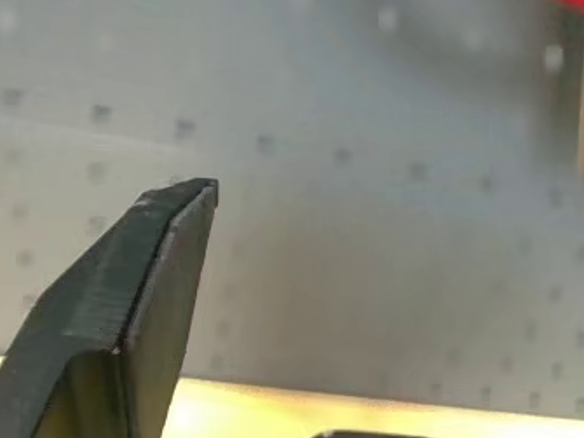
[request] Of the spot at (x=16, y=365) and the spot at (x=363, y=128), which one is farther from the camera?
[reply] the spot at (x=363, y=128)
[request] What depth does the camera see the spot at (x=389, y=421) at? No need to be exact.
[reply] 30 centimeters
[request] If you stretched a string from the spot at (x=389, y=421) straight to the spot at (x=363, y=128), how long would it be? No need to be exact.
[reply] 16 centimeters
[request] Please compute the straight-line distance between the spot at (x=445, y=117) and the spot at (x=46, y=234). No need to be exact.
[reply] 13 centimeters
[request] Give me the depth of the spot at (x=46, y=234). No need to be exact.
[reply] 23 centimeters
[request] Let me know whether the spot at (x=229, y=241) is farther from the camera than 15 centimeters.
[reply] yes
